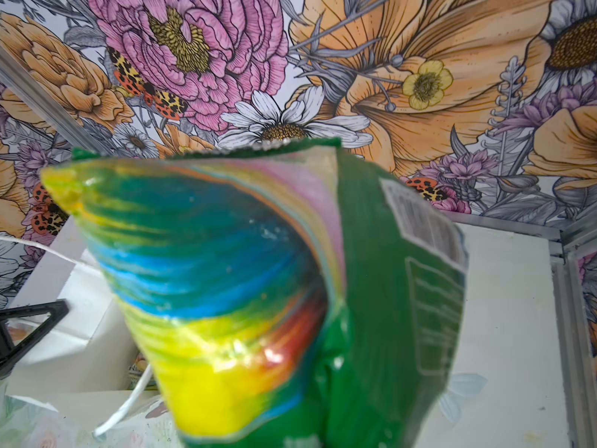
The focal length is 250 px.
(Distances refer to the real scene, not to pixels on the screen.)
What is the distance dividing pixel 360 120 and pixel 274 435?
0.45 meters

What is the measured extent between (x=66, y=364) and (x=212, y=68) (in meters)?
0.45

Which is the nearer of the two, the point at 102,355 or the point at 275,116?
the point at 102,355

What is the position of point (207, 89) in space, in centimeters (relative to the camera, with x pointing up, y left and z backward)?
(23.2, 17.0, -46.3)

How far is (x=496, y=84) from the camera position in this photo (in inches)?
13.79

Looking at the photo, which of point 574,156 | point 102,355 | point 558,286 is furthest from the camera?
point 558,286

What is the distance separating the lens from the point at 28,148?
0.59 meters

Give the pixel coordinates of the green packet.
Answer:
(237, 290)

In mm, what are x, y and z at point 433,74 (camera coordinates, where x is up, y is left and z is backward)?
(183, -176, -358)

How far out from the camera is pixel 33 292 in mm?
557

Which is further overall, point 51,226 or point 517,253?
point 51,226

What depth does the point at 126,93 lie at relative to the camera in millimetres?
527

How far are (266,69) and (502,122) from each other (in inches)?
13.83

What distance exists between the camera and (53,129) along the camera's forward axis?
0.64m

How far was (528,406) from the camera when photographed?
0.39 m

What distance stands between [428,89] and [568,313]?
437 mm

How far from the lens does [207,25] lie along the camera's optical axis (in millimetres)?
374

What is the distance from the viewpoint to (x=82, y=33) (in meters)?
0.43
